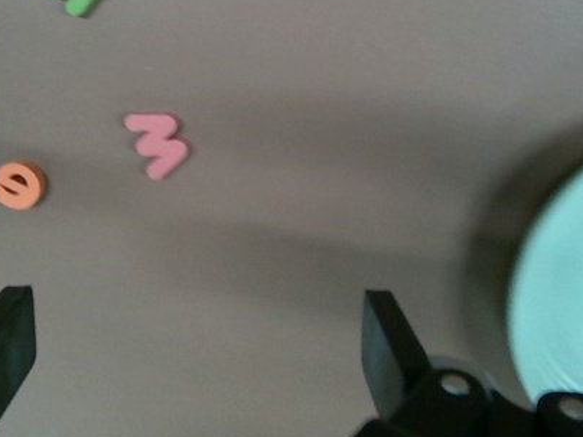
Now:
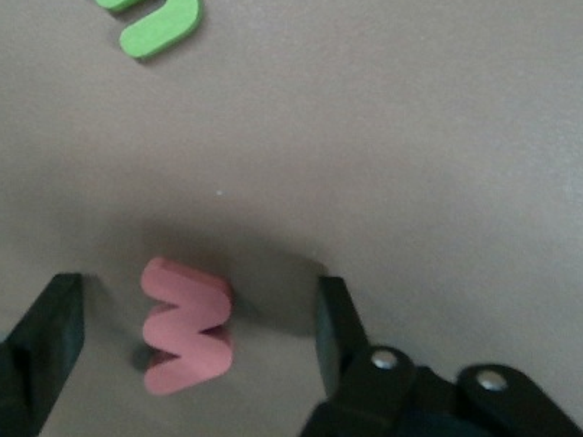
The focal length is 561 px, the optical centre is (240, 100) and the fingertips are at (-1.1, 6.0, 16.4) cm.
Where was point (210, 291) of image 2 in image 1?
[163, 119]
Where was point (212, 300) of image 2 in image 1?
[166, 123]
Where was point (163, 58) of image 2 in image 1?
[91, 11]
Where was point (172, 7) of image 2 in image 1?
out of view
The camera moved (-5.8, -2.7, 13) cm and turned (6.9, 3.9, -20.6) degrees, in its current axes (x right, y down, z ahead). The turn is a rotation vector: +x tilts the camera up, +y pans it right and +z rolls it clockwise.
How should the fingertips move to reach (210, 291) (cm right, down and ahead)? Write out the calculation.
Match in image 1: (163, 119)
Lens distortion: small
Corrected for the turn = (163, 119) rotated by (-6.9, -3.9, 20.6) degrees = (110, 150)
Disparity in y = 150 − 291 = -141 px
Pixels from centre = 150 − 100 = 50 px
Depth = (focal length × move down − pixels from centre × move ahead) / disparity = (561 × (-2.7) − 50 × 13) / (-141) = (-1514.7 − 650) / (-141) = -2164.7 / (-141) = 15.4 cm
Right of the camera = (x − centre x) × depth / focal length = (210 − 240) × 15.4 / 561 = -0.8 cm
Down from the camera = (y − centre y) × depth / focal length = (291 − 100) × 15.4 / 561 = 5.2 cm
From the fingertips = (right, down, depth) − fingertips = (-0.8, 5.2, 15.4) − (-1.1, 6.0, 16.4) = (0.3, -0.8, -1.0) cm
Between the fingers? yes
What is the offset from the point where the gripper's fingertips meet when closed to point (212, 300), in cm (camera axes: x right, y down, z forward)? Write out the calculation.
Match in image 1: (166, 123)
Lens distortion: small
Corrected for the turn = (166, 123) rotated by (-6.9, -3.9, 20.6) degrees = (111, 155)
Disparity in y = 155 − 300 = -145 px
Pixels from centre = 155 − 100 = 55 px
Depth = (focal length × move down − pixels from centre × move ahead) / disparity = (561 × (-2.7) − 55 × 13) / (-145) = (-1514.7 − 715) / (-145) = -2229.7 / (-145) = 15.4 cm
Right of the camera = (x − centre x) × depth / focal length = (212 − 240) × 15.4 / 561 = -0.8 cm
Down from the camera = (y − centre y) × depth / focal length = (300 − 100) × 15.4 / 561 = 5.5 cm
From the fingertips = (right, down, depth) − fingertips = (-0.8, 5.5, 15.4) − (-1.1, 6.0, 16.4) = (0.3, -0.5, -1.0) cm
Between the fingers? yes
